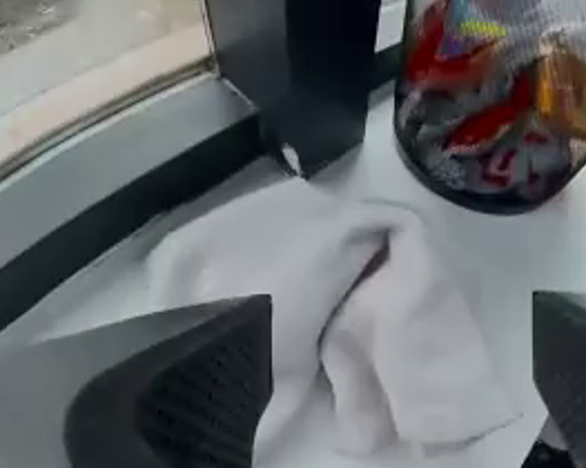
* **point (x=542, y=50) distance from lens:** 12 centimetres.
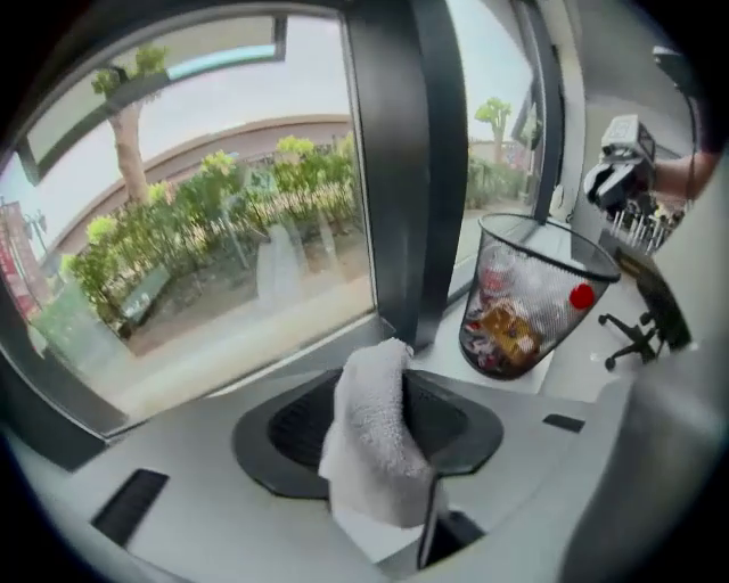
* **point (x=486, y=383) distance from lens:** 26 centimetres.
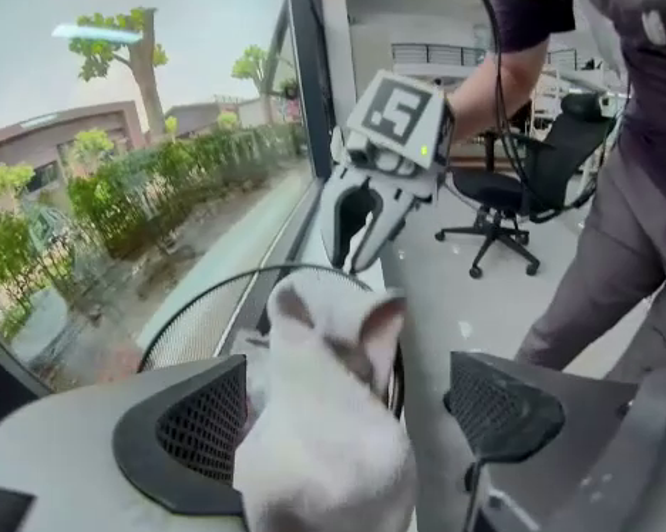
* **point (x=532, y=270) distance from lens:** 86 centimetres.
